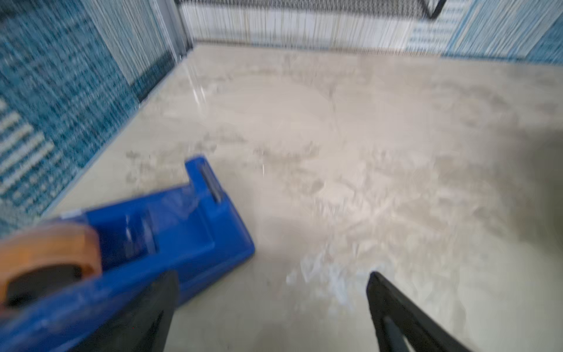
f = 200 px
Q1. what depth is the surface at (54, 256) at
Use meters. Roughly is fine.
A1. Close to 0.09 m.

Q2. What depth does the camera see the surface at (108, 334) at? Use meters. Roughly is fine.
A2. That's 0.07 m.

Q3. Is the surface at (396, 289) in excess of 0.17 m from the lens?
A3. no

